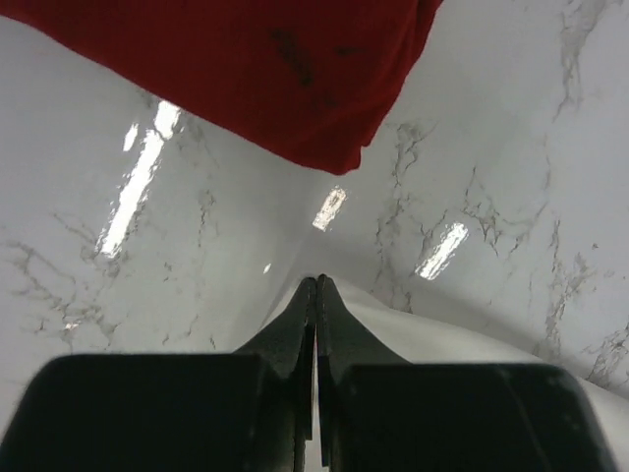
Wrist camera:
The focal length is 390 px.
<question>What is the depth value of the spot at pixel (150, 231)?</question>
<answer>Around 15.5 centimeters.</answer>
<question>Tell me the distance from the viewpoint to the spot at pixel (276, 158).</question>
<answer>Around 15.1 centimeters.</answer>
<question>Can you tell how much farther the camera is from the spot at pixel (8, 217) than from the spot at pixel (366, 26)?</question>
<answer>Around 4.6 centimeters.</answer>
<question>Which is nearest the camera out of the spot at pixel (547, 371) and the spot at pixel (278, 183)?</question>
<answer>The spot at pixel (547, 371).</answer>
